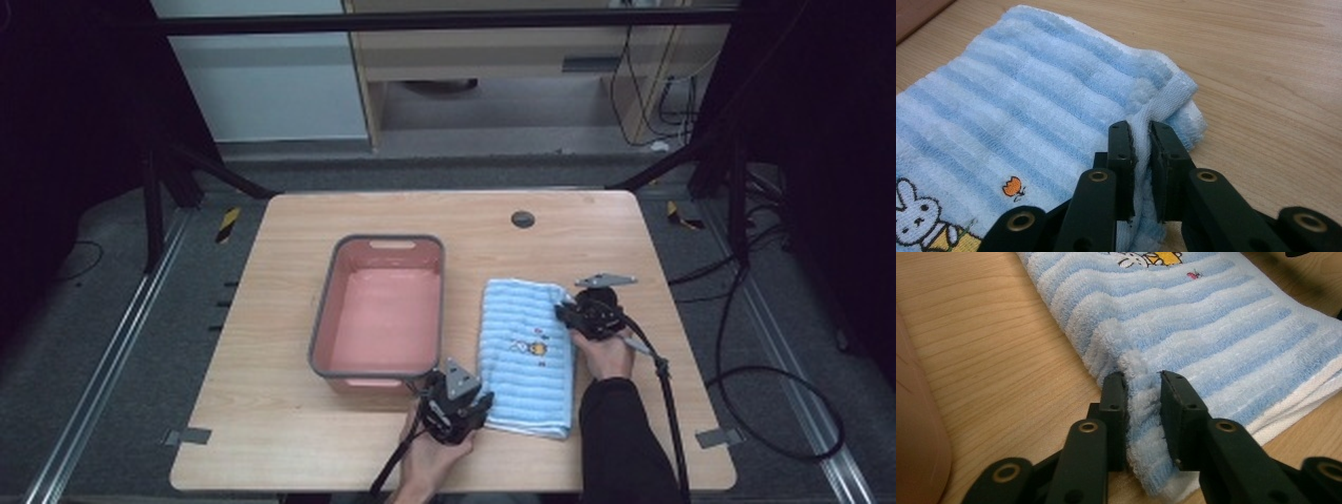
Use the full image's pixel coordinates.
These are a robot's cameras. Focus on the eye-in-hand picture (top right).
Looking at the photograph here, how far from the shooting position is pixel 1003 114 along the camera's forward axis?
100mm

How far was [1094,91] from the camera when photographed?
0.106 meters

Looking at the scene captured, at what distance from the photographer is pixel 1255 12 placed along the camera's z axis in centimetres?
15.9

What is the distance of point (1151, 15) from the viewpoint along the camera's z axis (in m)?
0.168

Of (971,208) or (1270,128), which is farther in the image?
(1270,128)

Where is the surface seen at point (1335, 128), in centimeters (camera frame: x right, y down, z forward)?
(10.7, 0.1, 11.2)

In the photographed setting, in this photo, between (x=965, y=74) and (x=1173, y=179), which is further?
(x=965, y=74)

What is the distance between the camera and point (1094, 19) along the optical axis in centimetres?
17.2

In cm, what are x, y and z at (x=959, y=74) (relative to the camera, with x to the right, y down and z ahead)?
(-9.1, -2.9, 13.1)

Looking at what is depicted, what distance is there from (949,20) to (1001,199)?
0.185 metres

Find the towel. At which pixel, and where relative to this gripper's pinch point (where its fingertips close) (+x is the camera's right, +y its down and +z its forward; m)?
[1001, 95], offset (-0.072, -0.023, 0.011)

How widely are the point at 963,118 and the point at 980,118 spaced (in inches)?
0.72

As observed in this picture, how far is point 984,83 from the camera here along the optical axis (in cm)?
12.7

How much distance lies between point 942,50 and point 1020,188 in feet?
0.500

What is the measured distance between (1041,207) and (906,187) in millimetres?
61

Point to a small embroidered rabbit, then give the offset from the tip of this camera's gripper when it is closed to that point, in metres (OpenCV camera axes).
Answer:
[916, 220], offset (-0.095, 0.034, -0.015)

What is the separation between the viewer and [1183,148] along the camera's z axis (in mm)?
76

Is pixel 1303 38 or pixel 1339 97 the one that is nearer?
pixel 1339 97

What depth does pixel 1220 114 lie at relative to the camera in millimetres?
122
